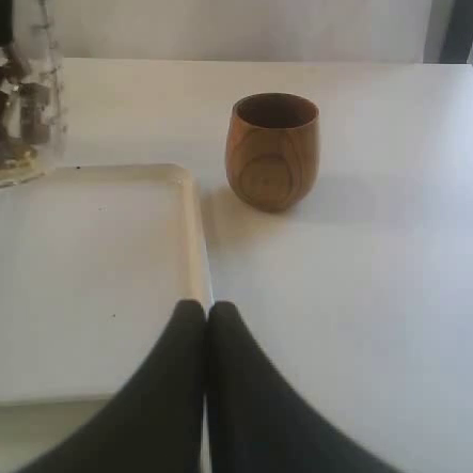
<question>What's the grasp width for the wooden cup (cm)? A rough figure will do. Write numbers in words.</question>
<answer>eight centimetres</answer>
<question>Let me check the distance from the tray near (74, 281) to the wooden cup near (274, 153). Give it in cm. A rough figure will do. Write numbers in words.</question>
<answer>eighteen centimetres</answer>
